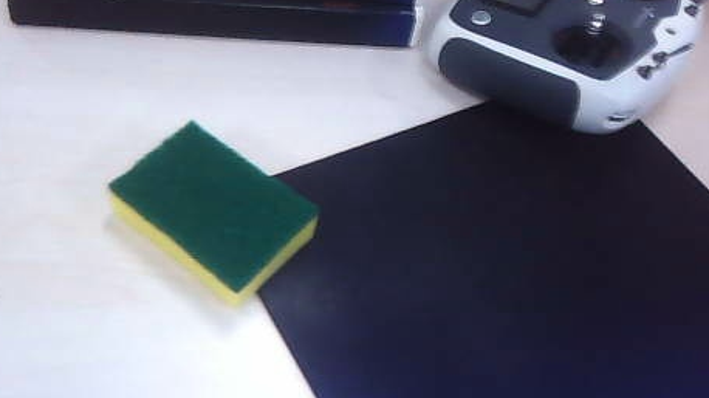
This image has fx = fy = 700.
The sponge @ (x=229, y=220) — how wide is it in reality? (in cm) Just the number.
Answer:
7.2
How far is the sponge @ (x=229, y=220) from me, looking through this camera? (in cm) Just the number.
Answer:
39.3
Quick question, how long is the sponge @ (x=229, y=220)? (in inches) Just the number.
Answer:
4.0
